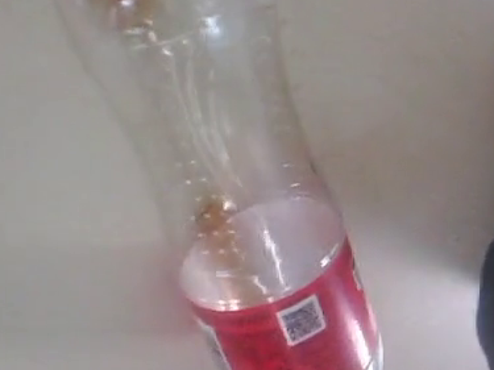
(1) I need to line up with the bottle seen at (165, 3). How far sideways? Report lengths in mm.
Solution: left: 28 mm
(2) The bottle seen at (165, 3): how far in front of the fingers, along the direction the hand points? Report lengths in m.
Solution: 0.148 m
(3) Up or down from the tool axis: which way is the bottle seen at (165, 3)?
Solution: up
